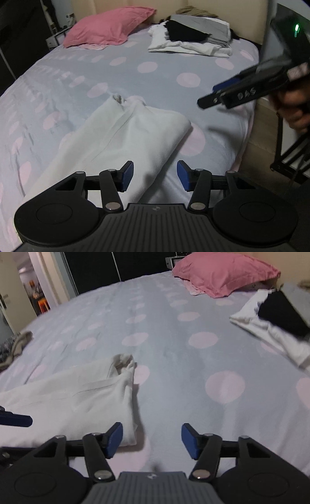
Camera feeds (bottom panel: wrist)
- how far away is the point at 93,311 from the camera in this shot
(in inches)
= 31.2
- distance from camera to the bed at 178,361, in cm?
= 34.2
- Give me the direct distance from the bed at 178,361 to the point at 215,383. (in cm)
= 9.6
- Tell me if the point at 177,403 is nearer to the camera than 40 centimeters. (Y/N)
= Y.
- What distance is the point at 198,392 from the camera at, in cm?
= 27.2
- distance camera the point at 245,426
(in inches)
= 8.2
